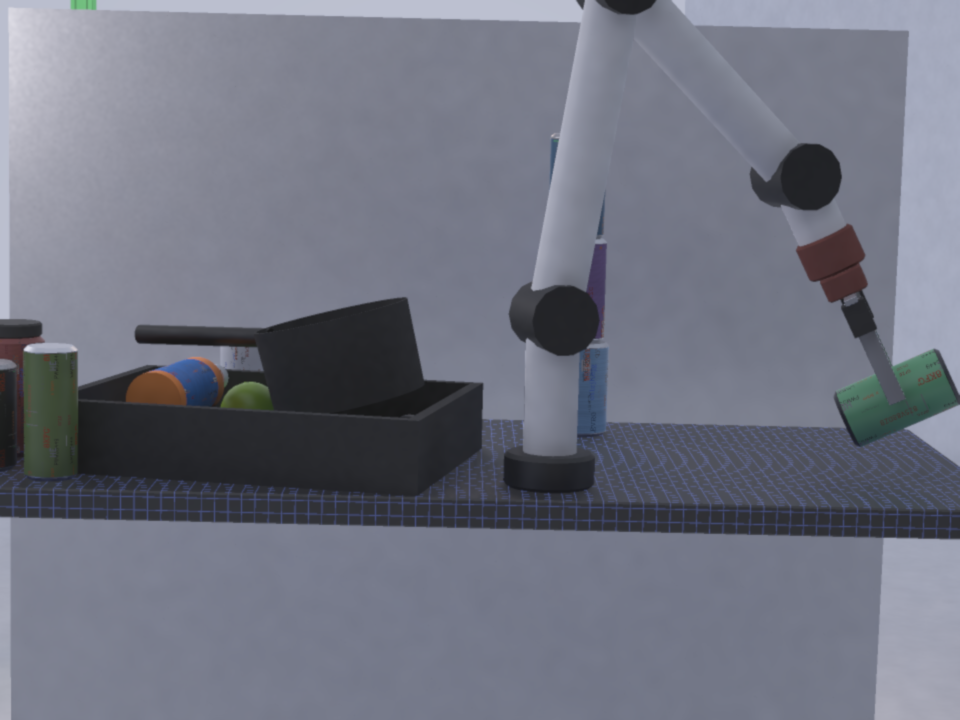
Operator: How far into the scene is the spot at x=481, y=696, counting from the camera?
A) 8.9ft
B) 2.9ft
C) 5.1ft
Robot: A
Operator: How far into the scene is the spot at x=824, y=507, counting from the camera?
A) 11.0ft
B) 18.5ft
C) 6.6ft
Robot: C
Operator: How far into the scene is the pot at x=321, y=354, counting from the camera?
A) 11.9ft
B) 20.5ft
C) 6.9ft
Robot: C
